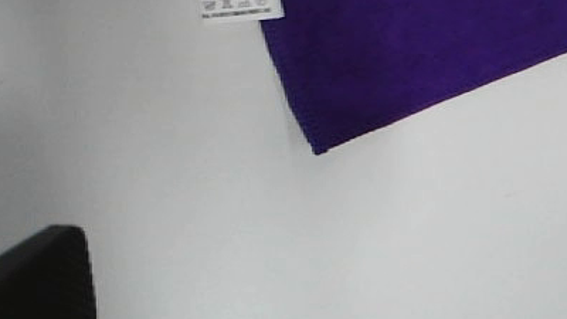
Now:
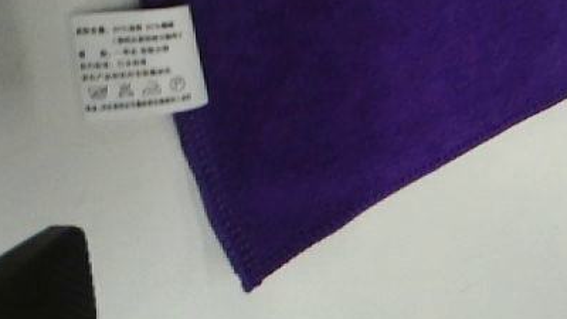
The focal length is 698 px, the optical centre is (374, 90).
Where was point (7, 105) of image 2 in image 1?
[153, 10]
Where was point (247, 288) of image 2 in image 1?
[316, 152]
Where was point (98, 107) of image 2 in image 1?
[210, 15]
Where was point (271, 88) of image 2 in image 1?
[331, 12]
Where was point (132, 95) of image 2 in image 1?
[231, 7]
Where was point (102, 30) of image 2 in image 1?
out of view
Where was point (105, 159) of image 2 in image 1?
[215, 52]
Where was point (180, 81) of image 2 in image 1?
out of view
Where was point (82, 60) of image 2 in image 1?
out of view
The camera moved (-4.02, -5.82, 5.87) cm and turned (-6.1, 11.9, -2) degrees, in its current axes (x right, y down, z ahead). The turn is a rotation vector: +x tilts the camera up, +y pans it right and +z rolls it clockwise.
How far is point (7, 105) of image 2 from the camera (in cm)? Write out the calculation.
In image 1: (153, 10)
Lens distortion: small
Without the rotation = (153, 10) rotated by (6.1, -11.9, 2) degrees = (-22, -90)
Shift in y = -90 - 105 = -195 px
Pixels from centre = -90 - 90 = -180 px
Depth = (focal length × move down - pixels from centre × move ahead) / shift = (698 × (-5.82) - (-180) × 5.87) / (-195) = (-4062.36 - (-1056.6)) / (-195) = -3005.76 / (-195) = 15.4 cm
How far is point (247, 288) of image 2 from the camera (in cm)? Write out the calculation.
In image 1: (316, 152)
Lens distortion: small
Without the rotation = (316, 152) rotated by (6.1, -11.9, 2) degrees = (165, 74)
Shift in y = 74 - 288 = -214 px
Pixels from centre = 74 - 90 = -16 px
Depth = (focal length × move down - pixels from centre × move ahead) / shift = (698 × (-5.82) - (-16) × 5.87) / (-214) = (-4062.36 - (-93.92)) / (-214) = -3968.44 / (-214) = 18.5 cm
